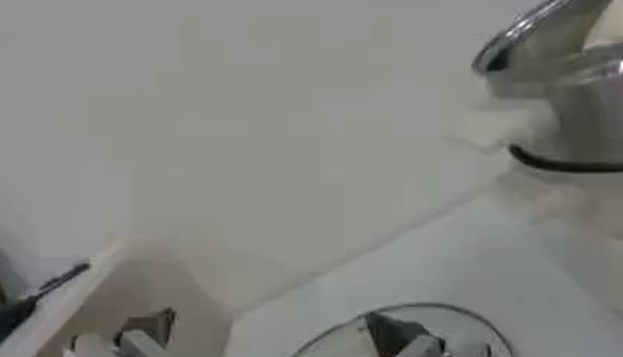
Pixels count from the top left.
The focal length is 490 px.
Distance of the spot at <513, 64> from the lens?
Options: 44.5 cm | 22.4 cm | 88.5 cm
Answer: 44.5 cm
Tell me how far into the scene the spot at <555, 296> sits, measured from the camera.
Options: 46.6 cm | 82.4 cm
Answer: 46.6 cm
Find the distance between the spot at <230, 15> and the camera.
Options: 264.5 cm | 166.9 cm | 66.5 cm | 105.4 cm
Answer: 66.5 cm
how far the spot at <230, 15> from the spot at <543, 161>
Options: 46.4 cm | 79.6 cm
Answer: 46.4 cm
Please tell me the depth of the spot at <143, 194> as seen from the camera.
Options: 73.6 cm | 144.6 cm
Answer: 73.6 cm
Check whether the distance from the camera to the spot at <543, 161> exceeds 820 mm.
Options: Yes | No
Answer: No
